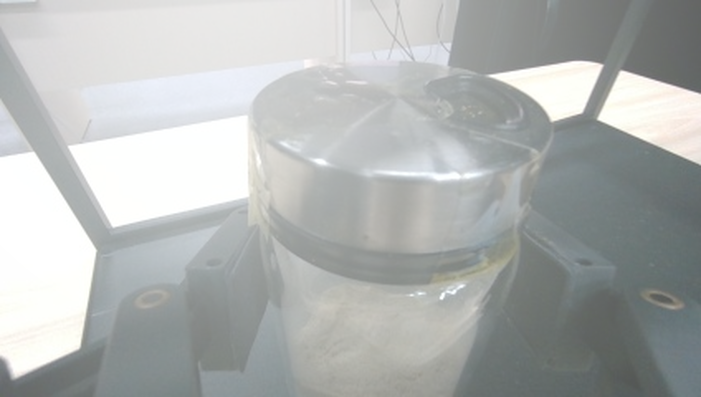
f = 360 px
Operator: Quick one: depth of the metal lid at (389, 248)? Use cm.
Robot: 5.7
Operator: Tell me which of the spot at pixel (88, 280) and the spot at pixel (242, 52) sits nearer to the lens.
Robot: spot at pixel (88, 280)
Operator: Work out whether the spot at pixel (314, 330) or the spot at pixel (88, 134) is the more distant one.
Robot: spot at pixel (88, 134)
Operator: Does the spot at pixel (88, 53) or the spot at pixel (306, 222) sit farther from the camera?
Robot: spot at pixel (88, 53)
